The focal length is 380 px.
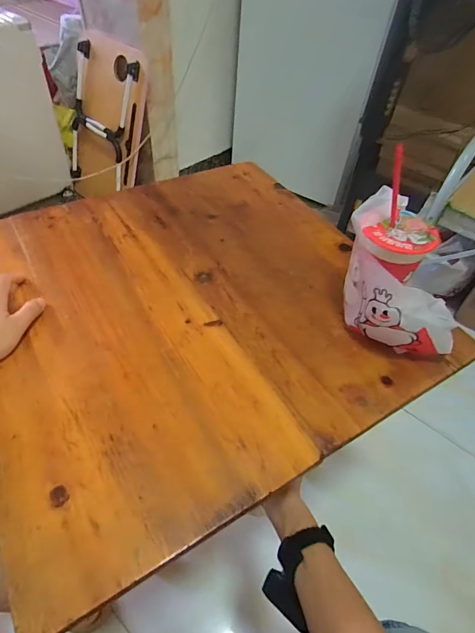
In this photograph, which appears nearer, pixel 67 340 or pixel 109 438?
pixel 109 438

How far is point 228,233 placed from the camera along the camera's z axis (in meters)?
0.644

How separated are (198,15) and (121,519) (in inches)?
61.63

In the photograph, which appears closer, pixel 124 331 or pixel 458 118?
pixel 124 331

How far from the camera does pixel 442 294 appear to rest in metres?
1.374

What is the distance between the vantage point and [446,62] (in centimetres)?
143.4

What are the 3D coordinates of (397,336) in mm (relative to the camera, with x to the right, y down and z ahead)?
(195, 24, 465)

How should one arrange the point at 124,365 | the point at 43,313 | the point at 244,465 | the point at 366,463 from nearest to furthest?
the point at 244,465
the point at 124,365
the point at 43,313
the point at 366,463

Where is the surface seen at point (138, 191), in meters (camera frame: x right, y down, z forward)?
(-0.190, -0.241, 0.733)

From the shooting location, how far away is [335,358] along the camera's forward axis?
482 mm

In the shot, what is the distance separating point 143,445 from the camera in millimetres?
388

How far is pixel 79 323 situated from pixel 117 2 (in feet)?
4.256

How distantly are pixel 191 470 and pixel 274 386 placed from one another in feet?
0.441

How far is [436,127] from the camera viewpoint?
4.622ft

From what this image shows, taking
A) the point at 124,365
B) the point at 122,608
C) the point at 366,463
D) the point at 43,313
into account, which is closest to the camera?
the point at 124,365

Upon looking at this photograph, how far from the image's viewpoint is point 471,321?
137.7 centimetres

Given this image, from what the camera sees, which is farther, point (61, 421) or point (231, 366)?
point (231, 366)

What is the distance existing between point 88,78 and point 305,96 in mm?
913

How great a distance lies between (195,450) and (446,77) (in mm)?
1697

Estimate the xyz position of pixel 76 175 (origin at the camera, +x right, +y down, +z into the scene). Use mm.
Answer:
(-689, -603, 1624)

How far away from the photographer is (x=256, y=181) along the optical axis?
778mm

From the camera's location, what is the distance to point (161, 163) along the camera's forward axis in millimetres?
1579

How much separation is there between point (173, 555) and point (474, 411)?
1304 mm
